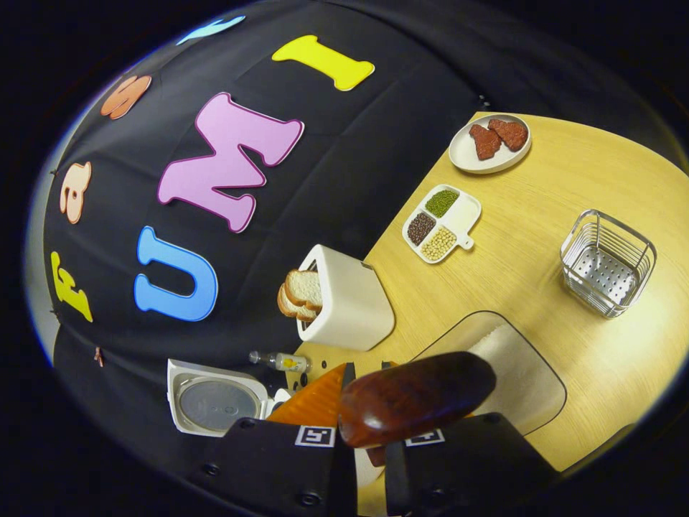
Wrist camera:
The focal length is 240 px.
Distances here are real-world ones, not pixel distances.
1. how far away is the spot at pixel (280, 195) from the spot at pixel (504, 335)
It's about 596 millimeters.
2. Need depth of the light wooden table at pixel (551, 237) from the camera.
Somewhere near 217 millimeters.
